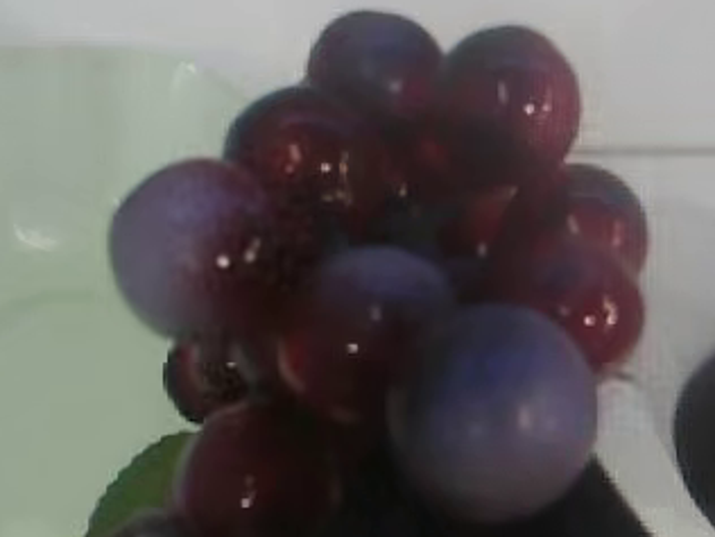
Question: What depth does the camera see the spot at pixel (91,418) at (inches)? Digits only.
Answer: 15

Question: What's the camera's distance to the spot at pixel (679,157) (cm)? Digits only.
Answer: 46

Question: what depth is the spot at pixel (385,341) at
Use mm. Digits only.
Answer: 112

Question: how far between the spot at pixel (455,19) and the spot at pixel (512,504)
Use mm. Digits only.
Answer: 382

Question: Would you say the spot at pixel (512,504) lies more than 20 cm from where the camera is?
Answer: No.

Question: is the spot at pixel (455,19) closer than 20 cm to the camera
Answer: No.

